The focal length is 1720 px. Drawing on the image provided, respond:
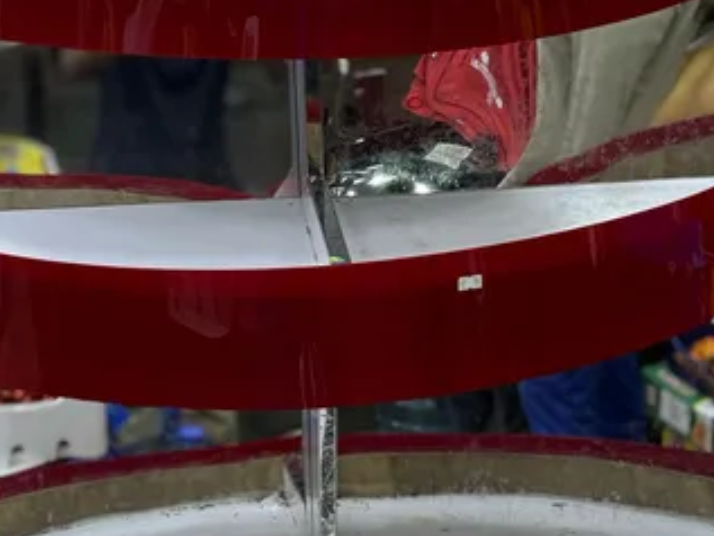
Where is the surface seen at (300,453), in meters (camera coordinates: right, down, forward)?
(-0.06, 0.20, 1.88)

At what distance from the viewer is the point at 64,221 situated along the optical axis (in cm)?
158

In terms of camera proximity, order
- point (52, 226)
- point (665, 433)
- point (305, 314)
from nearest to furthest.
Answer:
point (305, 314) < point (52, 226) < point (665, 433)

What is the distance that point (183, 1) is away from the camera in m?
1.22

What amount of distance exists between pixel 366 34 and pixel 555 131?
52 cm

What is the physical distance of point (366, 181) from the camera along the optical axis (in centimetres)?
167

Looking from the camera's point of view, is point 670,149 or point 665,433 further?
point 665,433

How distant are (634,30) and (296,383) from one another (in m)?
0.78

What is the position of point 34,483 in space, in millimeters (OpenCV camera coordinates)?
(-332, 222, 1777)

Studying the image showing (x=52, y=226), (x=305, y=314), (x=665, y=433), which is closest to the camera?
(x=305, y=314)

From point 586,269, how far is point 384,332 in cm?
16

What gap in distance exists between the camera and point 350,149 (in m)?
1.68

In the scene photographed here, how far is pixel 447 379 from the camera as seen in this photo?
1.26 meters

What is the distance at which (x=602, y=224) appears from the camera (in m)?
1.28

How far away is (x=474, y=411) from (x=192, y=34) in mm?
1982

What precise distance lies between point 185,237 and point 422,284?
0.34 metres

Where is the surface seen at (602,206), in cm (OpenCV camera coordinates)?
(22, -6, 157)

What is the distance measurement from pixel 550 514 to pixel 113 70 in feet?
4.99

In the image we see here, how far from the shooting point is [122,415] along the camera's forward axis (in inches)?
119

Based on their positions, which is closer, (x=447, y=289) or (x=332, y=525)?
(x=447, y=289)

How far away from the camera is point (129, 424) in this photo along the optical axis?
3.04 meters

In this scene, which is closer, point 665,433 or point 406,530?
point 406,530

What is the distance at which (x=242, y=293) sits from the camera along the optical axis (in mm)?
1230
